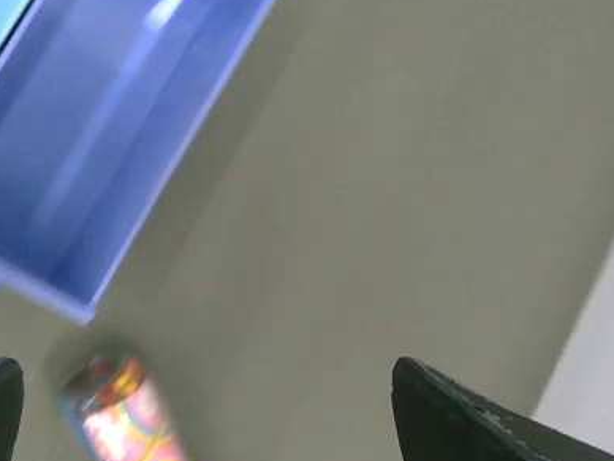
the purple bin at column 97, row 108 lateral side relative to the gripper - Left.
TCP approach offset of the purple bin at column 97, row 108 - 0.175 m.
